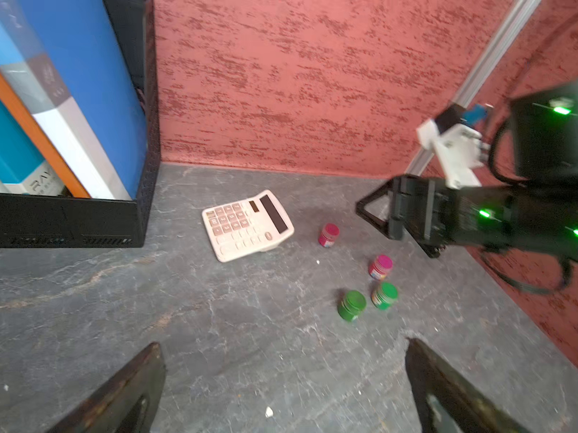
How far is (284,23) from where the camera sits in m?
0.468

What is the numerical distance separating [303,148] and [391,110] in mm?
261

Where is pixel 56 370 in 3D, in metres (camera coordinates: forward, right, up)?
(0.254, -0.246, -0.153)

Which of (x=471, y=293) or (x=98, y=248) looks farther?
(x=471, y=293)

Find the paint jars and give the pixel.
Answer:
(380, 267)

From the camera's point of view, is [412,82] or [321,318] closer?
[321,318]

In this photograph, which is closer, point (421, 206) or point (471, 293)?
point (421, 206)

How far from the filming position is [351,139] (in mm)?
692

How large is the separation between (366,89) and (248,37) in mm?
308

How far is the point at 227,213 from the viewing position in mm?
464

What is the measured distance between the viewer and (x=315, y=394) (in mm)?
311

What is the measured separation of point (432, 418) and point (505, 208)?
0.678 ft

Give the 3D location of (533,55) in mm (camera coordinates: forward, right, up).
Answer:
(576, 572, 354)

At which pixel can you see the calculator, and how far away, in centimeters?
(247, 224), 45.1 centimeters

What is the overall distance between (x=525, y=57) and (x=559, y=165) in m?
0.651

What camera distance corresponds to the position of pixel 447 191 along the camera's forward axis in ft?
0.841

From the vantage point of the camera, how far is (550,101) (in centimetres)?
16.9

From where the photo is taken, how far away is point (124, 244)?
1.204 feet

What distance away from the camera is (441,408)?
77 mm
